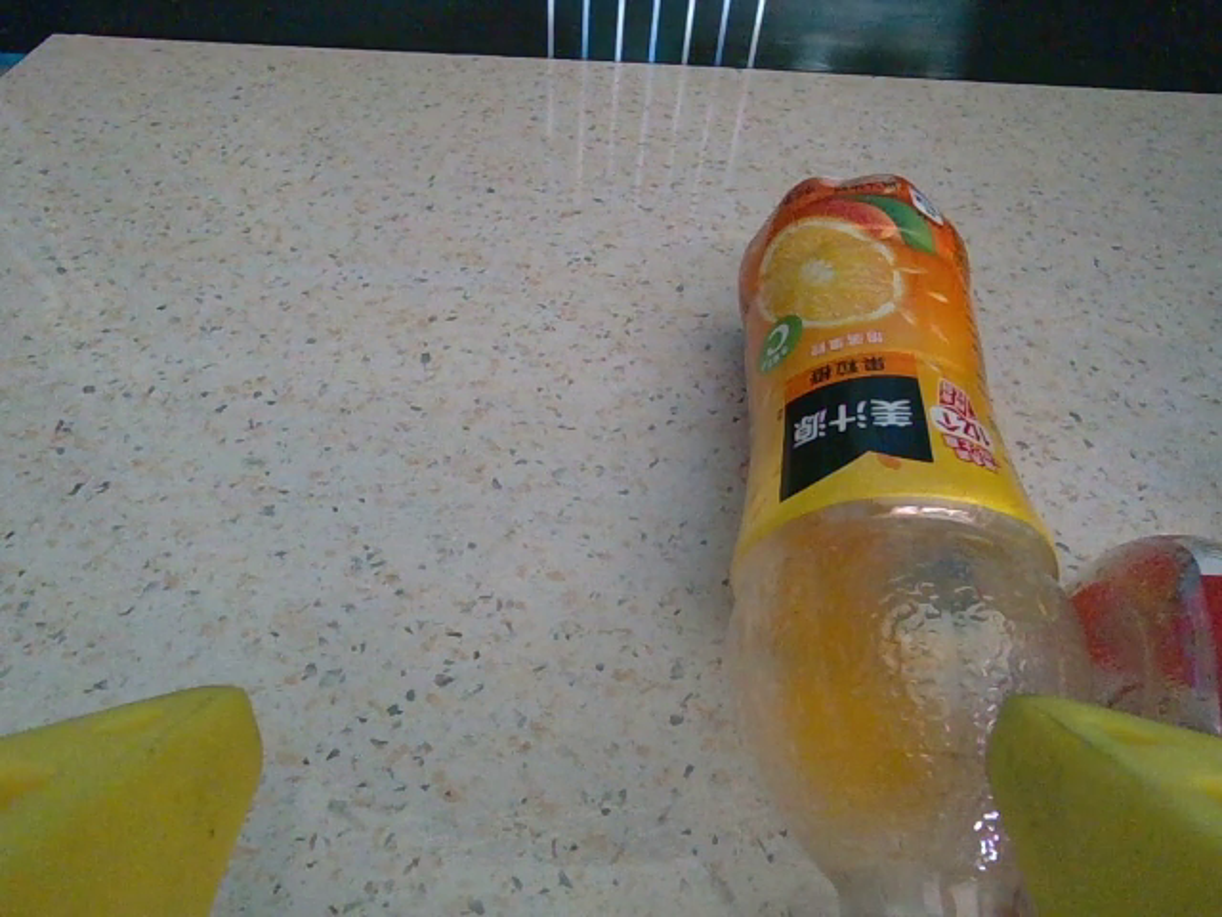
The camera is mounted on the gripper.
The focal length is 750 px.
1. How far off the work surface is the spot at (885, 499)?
About 0.058 m
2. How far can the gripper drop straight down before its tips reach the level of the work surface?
About 0.070 m
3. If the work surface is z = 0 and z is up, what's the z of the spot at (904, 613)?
About 0.054 m
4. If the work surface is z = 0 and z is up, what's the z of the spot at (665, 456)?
About 0.000 m
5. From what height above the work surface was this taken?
About 0.163 m
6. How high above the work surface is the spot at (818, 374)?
About 0.052 m
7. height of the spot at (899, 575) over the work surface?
About 0.056 m
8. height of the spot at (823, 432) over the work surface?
About 0.053 m
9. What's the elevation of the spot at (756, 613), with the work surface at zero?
About 0.038 m
